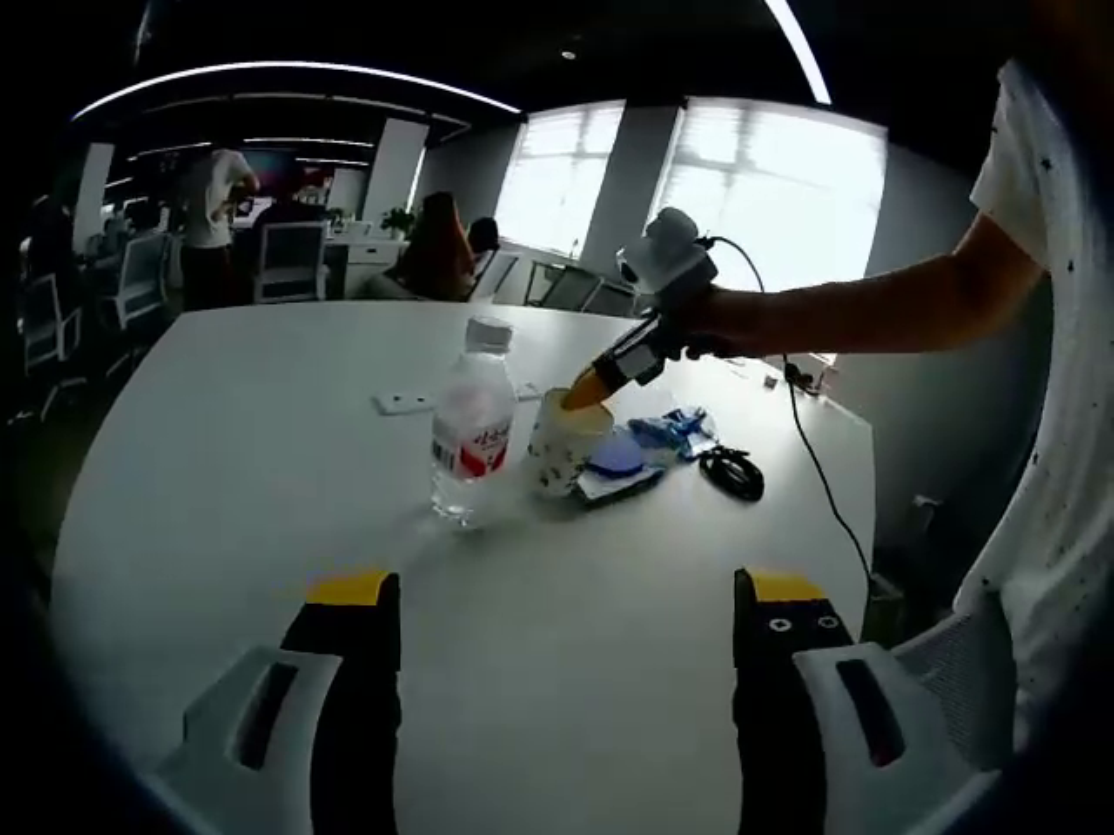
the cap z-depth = 241 millimeters
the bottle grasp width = 58 millimeters
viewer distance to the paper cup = 304 millimeters
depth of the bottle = 252 millimeters
